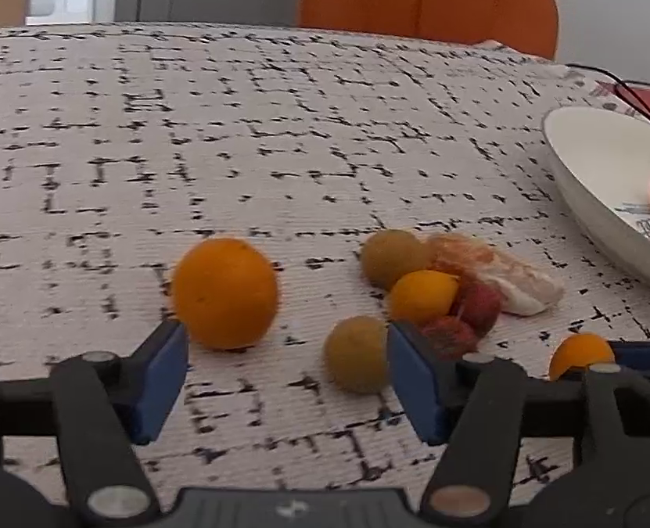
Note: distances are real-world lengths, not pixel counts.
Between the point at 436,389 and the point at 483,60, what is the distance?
0.497m

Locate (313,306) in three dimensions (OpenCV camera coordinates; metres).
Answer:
(-0.005, 0.017, 0.231)

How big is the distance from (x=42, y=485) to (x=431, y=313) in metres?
0.148

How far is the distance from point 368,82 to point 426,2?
48.7 cm

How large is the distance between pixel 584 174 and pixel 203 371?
28.6 cm

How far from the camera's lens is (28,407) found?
3.40 inches

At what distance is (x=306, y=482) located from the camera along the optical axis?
171mm

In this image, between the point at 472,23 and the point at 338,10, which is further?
the point at 472,23

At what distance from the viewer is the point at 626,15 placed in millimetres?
989

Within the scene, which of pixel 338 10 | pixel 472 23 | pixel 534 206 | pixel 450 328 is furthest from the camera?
pixel 472 23

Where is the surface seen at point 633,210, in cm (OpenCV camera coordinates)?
(20.7, -3.1, 35.0)

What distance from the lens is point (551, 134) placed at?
335mm

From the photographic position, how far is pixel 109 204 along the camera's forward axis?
246mm

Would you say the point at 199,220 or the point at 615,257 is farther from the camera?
the point at 615,257

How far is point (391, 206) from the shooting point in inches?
11.64

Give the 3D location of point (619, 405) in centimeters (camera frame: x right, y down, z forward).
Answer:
(5.0, 2.5, 8.9)

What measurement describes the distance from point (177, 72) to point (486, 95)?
0.246 meters

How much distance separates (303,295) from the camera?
23.5 cm

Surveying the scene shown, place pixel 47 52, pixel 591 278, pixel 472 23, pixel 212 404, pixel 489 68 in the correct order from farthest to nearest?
pixel 472 23, pixel 489 68, pixel 47 52, pixel 591 278, pixel 212 404

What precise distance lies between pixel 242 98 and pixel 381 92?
0.361 ft

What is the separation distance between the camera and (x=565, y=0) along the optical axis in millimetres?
1128

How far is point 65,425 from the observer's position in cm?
7.5

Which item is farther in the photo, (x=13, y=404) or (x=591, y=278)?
(x=591, y=278)
